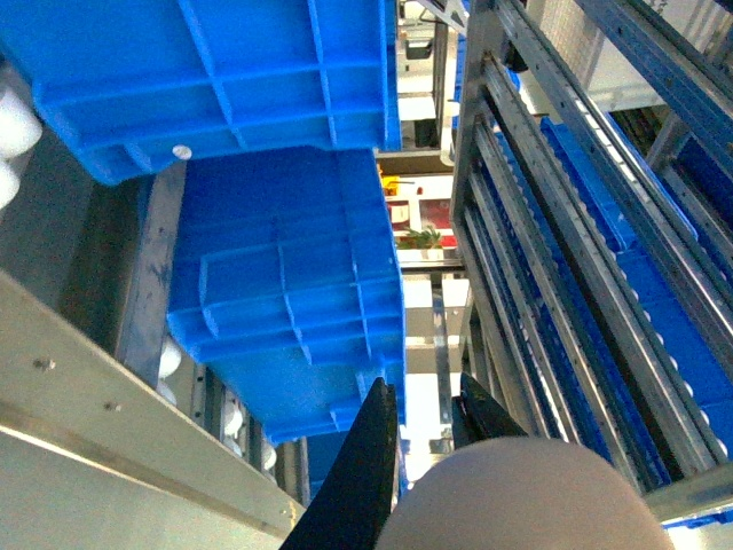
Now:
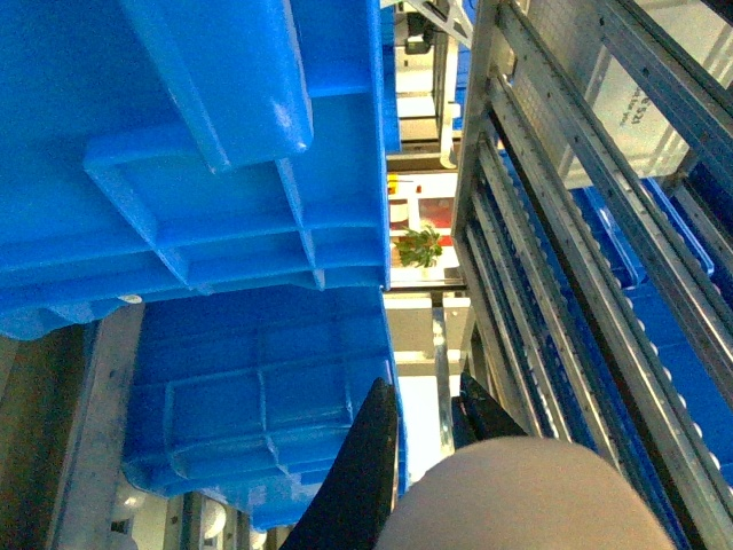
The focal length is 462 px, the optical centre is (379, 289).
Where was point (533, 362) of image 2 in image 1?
[528, 332]
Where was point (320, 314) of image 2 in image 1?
[329, 207]
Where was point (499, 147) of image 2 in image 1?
[495, 129]
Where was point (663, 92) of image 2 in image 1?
[633, 48]
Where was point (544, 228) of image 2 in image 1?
[536, 198]
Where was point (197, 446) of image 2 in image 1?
[228, 304]
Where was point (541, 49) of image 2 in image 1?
[531, 29]
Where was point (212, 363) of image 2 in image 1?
[239, 243]
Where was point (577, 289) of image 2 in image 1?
[565, 249]
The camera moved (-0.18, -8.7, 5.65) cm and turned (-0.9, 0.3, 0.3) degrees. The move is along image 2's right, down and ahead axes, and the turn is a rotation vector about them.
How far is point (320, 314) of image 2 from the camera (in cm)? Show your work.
In image 1: (329, 207)
Lens distortion: small
With the camera's turn undone = (329, 207) rotated by (0.9, -0.3, -0.3) degrees = (326, 200)
Parallax in y = 200 − 314 = -114 px
Pixels from centre = 200 − 289 = -89 px
Depth = (focal length × move down − pixels from centre × move ahead) ÷ parallax = (462 × (-8.7) − (-89) × 5.65) ÷ (-114) = (-4019.4 − (-502.85)) ÷ (-114) = -3516.55 ÷ (-114) = 30.8 cm
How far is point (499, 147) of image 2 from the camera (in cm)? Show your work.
In image 1: (495, 129)
Lens distortion: small
With the camera's turn undone = (495, 129) rotated by (0.9, -0.3, -0.3) degrees = (492, 120)
Parallax in y = 120 − 147 = -27 px
Pixels from centre = 120 − 289 = -169 px
Depth = (focal length × move down − pixels from centre × move ahead) ÷ parallax = (462 × (-8.7) − (-169) × 5.65) ÷ (-27) = (-4019.4 − (-954.85)) ÷ (-27) = -3064.55 ÷ (-27) = 113.5 cm
